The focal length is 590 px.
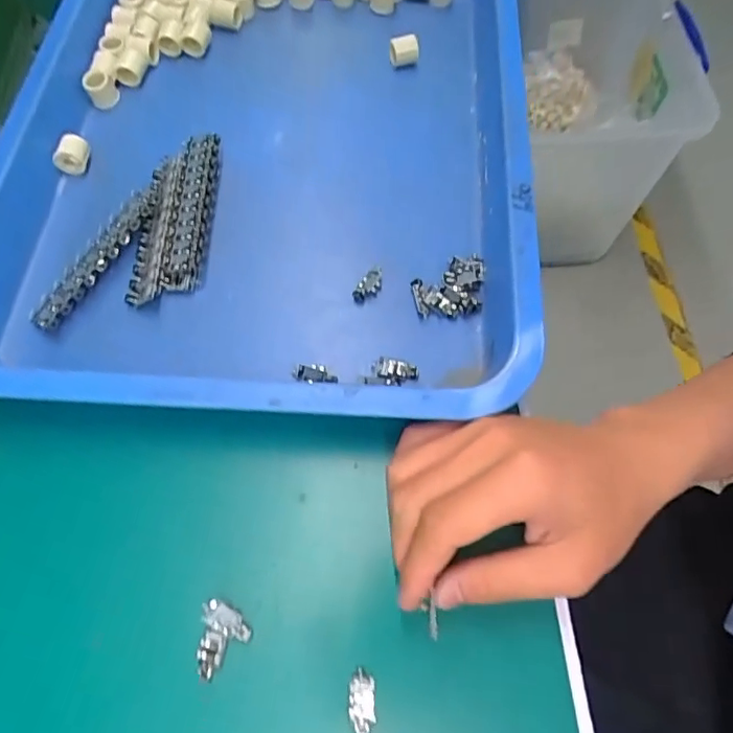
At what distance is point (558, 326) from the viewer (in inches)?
55.21

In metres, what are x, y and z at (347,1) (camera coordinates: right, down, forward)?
(-0.016, -0.316, 0.508)

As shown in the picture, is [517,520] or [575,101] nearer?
[517,520]

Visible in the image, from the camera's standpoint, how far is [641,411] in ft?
1.052

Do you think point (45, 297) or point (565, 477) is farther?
point (45, 297)

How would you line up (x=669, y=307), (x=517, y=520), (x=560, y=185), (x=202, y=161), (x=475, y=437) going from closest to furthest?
1. (x=517, y=520)
2. (x=475, y=437)
3. (x=202, y=161)
4. (x=560, y=185)
5. (x=669, y=307)

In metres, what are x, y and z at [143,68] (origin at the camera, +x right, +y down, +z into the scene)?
(-0.172, -0.231, 0.458)

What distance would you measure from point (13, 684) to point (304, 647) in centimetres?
14.8

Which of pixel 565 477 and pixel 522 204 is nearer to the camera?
pixel 565 477

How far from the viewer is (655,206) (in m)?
1.216

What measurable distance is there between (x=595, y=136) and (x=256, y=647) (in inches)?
35.95

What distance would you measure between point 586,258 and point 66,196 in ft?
3.679

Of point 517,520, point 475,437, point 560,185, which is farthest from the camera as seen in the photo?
point 560,185

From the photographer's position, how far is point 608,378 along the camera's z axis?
1.459 metres

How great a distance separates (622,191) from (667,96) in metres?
0.210

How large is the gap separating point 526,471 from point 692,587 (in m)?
0.221

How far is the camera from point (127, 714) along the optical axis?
1.032 feet

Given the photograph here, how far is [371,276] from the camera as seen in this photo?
0.366 m

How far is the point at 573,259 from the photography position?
4.212 feet

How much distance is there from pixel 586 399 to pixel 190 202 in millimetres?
1301

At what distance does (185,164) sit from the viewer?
0.399 meters

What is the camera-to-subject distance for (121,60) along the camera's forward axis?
44.9cm

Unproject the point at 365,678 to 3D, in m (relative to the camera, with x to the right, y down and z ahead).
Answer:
(0.000, 0.145, 0.277)
